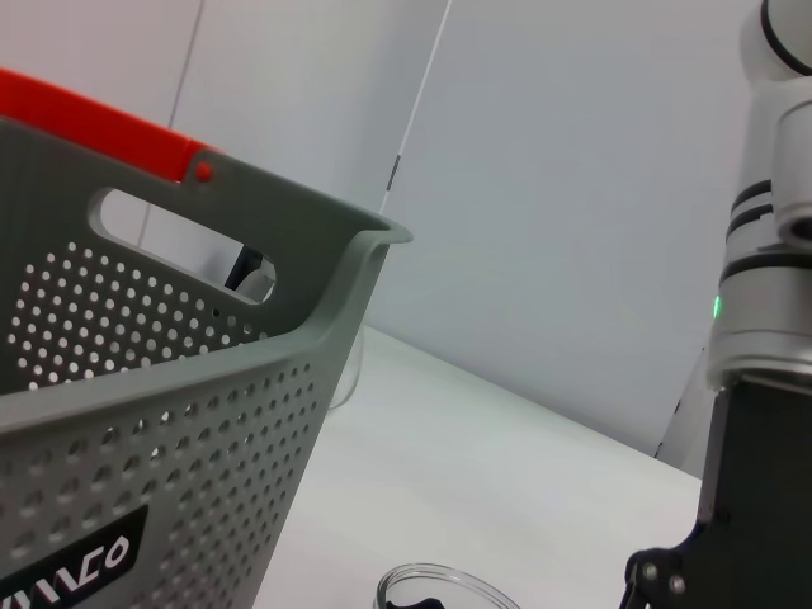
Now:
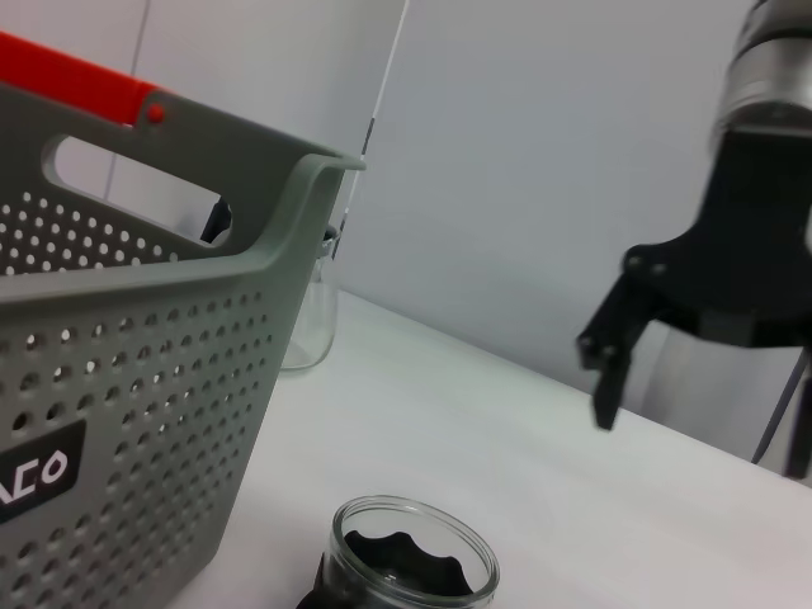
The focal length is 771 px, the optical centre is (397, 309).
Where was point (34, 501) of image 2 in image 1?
[97, 586]
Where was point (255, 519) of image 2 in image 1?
[286, 573]
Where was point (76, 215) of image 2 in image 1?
[121, 266]
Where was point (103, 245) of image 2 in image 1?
[146, 297]
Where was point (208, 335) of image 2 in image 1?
[261, 410]
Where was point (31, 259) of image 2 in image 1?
[73, 307]
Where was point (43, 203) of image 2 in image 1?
[88, 253]
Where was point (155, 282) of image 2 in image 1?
[222, 373]
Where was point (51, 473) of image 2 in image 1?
[113, 558]
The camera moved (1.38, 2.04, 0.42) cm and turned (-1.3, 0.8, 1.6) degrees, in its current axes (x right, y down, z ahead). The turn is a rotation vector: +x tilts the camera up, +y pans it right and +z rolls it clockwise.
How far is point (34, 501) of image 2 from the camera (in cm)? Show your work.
In image 1: (97, 586)
Lens distortion: small
Corrected for the turn = (97, 586) rotated by (1.3, -0.8, -1.6) degrees = (95, 576)
Disparity in y = 576 - 501 = 75 px
Pixels from centre = 576 - 309 = 267 px
Depth = (focal length × move down - pixels from centre × move ahead) / disparity = (771 × 2.04 - 267 × 0.42) / 75 = (1572.84 - 112.14) / 75 = 1460.7 / 75 = 19.5 cm
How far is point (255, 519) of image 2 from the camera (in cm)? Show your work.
In image 1: (286, 573)
Lens distortion: small
Corrected for the turn = (286, 573) rotated by (1.3, -0.8, -1.6) degrees = (283, 557)
Disparity in y = 557 - 519 = 38 px
Pixels from centre = 557 - 309 = 248 px
Depth = (focal length × move down - pixels from centre × move ahead) / disparity = (771 × 2.04 - 248 × 0.42) / 38 = (1572.84 - 104.16) / 38 = 1468.68 / 38 = 38.6 cm
